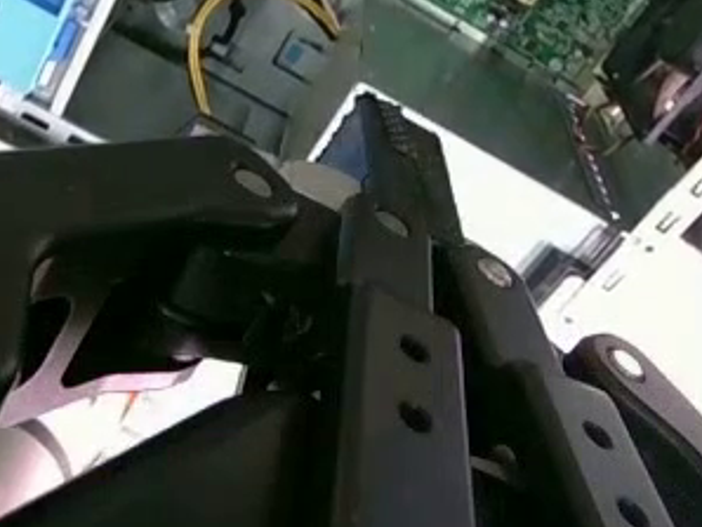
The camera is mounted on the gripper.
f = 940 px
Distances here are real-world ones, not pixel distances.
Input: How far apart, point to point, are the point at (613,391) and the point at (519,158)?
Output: about 32.1 cm
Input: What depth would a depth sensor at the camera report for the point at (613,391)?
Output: about 11.9 cm
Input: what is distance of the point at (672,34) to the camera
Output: about 42.6 cm
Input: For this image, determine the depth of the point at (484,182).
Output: about 41.9 cm
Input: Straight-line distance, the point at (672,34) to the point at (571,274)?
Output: about 11.9 cm
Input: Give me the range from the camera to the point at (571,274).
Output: about 43.2 cm
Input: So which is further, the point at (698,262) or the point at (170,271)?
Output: the point at (698,262)
